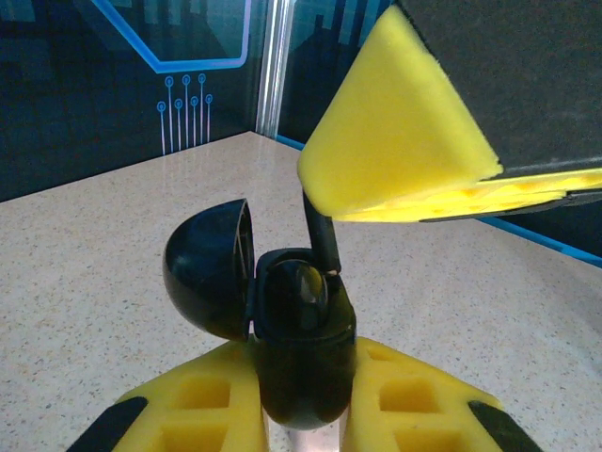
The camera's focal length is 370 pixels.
please estimate depth for the black charging case at (299, 348)
Roughly is fine. Write numbers in words.
=> six centimetres
What's the distance from my viewpoint to the spot at (321, 129)? Roughly is fine. Write numbers in words.
=> eight centimetres
does the spot at (501, 144) sit closer to the lens than the spot at (43, 202) does
Return a boolean.
=> true
Range to the spot at (281, 52)? Roughly is fine. Write numbers in words.
=> seventy-seven centimetres
In terms of depth, which comes first from the camera: the spot at (194, 244) or the spot at (87, 397)?
=> the spot at (194, 244)
Work out how far the spot at (410, 105) is from the camera's viewpoint. Roughly is fine. Write numbers in words.
=> six centimetres
